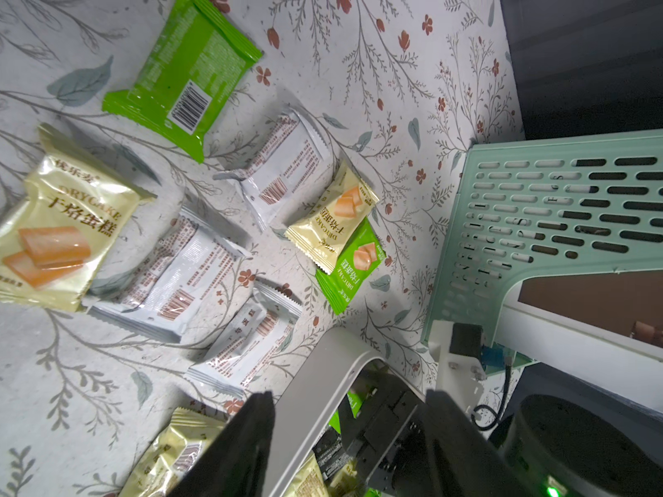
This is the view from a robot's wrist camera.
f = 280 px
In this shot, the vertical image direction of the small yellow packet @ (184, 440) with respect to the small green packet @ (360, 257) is down.
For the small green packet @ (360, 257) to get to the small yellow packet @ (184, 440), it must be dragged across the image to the left.
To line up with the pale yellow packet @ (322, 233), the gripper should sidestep left.
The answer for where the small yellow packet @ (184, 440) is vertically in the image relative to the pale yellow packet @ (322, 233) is down.
